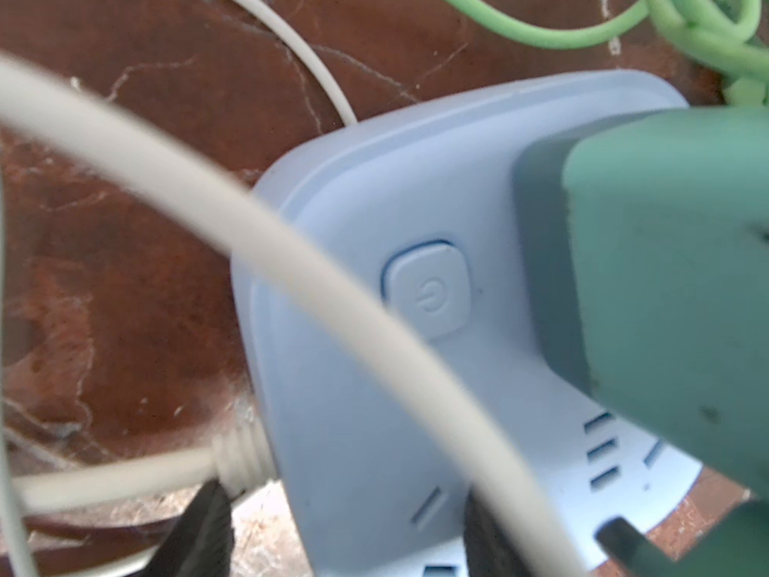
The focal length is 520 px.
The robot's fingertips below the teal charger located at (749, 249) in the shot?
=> yes
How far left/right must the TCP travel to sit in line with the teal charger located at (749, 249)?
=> 4.1 cm to the right
